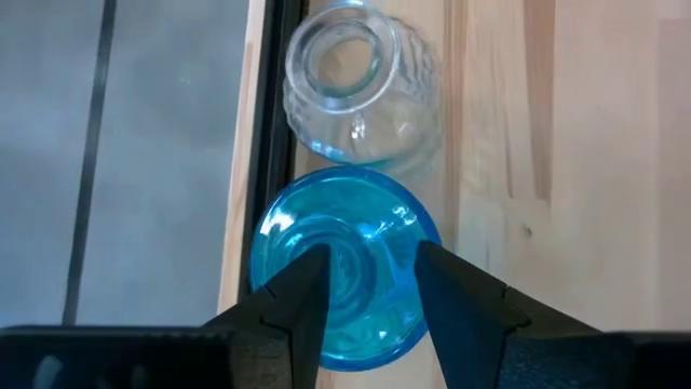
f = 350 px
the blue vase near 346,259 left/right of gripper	left
